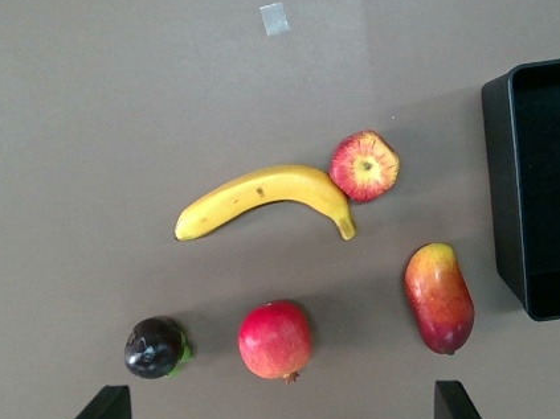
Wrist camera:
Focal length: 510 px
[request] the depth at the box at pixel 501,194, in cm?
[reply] Approximately 50.8 centimetres.
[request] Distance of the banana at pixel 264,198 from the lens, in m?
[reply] It's 0.527 metres away.
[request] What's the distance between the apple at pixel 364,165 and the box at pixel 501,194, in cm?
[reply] approx 14.8 centimetres
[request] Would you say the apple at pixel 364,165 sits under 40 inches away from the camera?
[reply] Yes.
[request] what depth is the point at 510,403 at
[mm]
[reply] Maybe 596 millimetres.
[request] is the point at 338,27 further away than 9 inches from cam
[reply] Yes.
